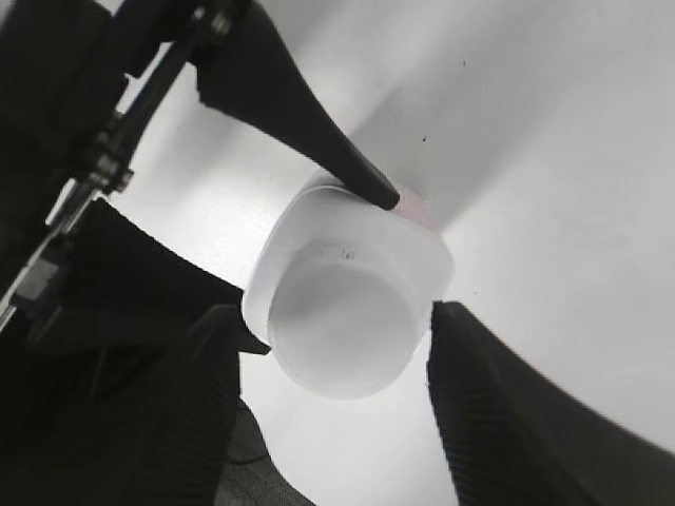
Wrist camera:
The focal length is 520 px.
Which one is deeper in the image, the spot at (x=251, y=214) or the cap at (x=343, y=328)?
The spot at (x=251, y=214)
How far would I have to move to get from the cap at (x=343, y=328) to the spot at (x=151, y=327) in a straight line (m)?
Approximately 0.059 m
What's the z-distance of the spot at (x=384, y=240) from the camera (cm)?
Approximately 14.8 cm
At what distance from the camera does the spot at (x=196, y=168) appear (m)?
Approximately 0.253 m
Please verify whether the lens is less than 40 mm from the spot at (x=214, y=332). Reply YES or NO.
NO
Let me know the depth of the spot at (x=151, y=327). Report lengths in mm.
Approximately 151 mm
